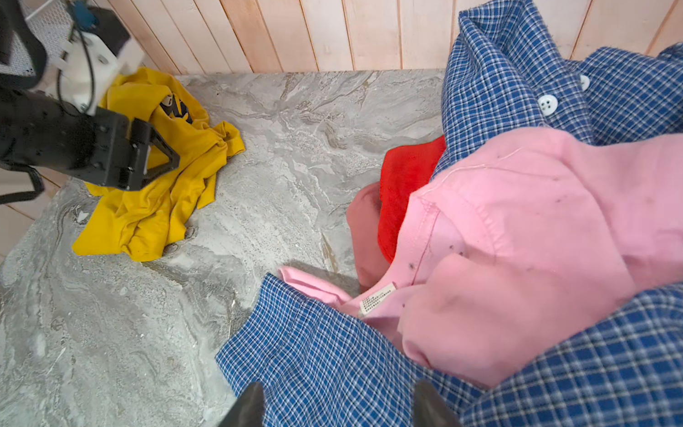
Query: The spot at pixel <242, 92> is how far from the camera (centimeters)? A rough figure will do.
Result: 52 cm
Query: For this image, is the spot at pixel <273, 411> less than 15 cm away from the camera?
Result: no
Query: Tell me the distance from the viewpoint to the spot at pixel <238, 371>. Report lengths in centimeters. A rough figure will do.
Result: 27 cm
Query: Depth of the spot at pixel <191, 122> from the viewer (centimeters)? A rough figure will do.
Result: 41 cm
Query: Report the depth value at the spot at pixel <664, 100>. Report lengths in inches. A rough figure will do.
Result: 8 in
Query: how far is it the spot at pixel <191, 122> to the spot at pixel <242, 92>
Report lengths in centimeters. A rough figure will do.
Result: 13 cm
